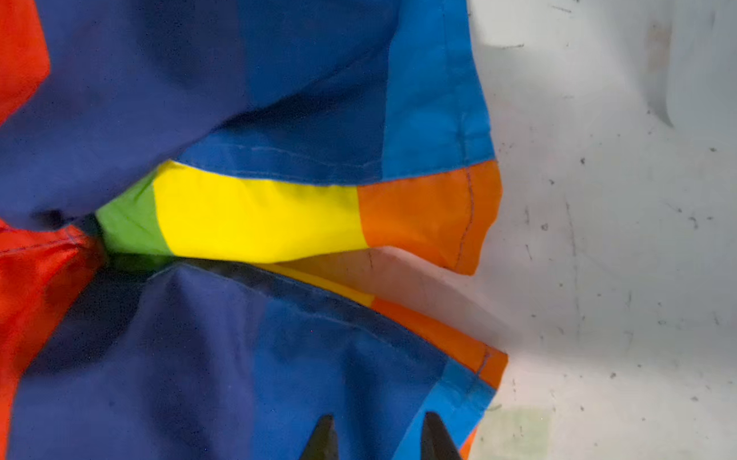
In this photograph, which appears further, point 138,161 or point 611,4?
point 611,4

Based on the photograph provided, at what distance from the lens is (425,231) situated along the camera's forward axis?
146mm

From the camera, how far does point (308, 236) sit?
142 millimetres

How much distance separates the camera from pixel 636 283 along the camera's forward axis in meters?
0.149

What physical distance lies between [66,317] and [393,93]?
0.149m

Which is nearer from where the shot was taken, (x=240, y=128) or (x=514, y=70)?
(x=240, y=128)

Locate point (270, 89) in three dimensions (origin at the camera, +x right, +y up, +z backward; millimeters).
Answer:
(-36, 49, -140)

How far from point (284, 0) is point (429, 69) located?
0.063 meters

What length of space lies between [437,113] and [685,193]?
3.94 inches

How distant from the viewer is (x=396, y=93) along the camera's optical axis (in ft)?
0.505

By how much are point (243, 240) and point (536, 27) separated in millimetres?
146

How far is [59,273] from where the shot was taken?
0.153m

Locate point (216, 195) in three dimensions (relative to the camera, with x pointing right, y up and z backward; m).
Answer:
(-0.054, 0.012, -0.137)

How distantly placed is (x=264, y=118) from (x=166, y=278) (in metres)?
0.070

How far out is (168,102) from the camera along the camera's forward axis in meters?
0.129

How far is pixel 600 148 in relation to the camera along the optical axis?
154mm

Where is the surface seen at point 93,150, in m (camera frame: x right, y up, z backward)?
(-0.091, 0.025, -0.127)

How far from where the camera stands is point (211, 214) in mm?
139

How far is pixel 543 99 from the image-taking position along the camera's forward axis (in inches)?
6.19

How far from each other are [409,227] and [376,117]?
0.043 metres

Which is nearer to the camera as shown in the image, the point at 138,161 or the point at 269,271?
the point at 138,161
